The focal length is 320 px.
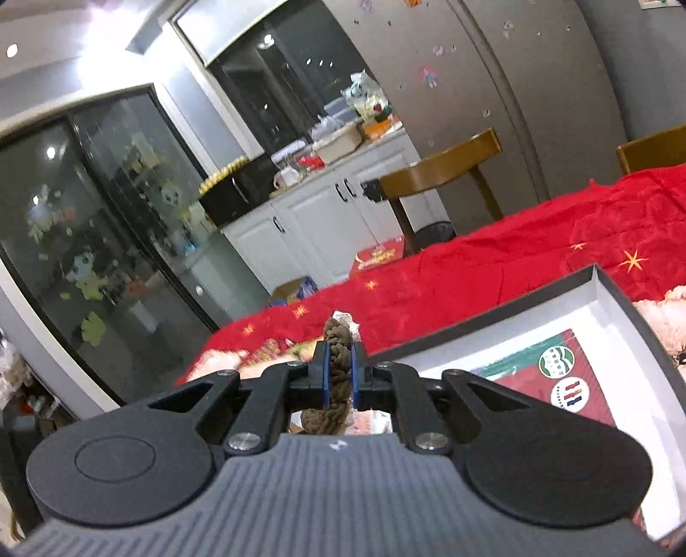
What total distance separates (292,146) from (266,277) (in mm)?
894

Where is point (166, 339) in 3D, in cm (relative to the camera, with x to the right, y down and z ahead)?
(-97.1, 38.3, 158.3)

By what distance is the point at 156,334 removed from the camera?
1.53 m

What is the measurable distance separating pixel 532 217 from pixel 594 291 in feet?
0.57

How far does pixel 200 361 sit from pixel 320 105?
1799 millimetres

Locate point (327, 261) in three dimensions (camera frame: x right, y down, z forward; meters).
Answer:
(-0.073, -0.065, 1.940)

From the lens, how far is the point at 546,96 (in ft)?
2.81

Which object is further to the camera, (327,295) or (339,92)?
(339,92)

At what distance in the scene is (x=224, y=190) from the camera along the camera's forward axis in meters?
1.83

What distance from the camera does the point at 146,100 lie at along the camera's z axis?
5.934 feet

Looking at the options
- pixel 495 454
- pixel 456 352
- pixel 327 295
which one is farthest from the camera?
pixel 327 295

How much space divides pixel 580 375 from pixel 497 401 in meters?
0.17

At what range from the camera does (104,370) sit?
46.55 inches

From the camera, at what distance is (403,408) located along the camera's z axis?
69 millimetres

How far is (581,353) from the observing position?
7.23 inches

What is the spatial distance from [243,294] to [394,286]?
195.2 centimetres

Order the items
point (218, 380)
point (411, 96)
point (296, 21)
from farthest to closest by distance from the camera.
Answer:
point (296, 21), point (411, 96), point (218, 380)

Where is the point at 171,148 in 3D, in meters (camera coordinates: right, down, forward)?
(-1.219, -0.895, 1.968)

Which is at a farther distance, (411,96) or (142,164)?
(142,164)

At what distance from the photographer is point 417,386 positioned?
0.265 ft

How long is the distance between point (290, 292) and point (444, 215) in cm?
105.7

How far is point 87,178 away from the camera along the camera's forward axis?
134.3 centimetres

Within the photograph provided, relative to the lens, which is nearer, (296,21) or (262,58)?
(296,21)
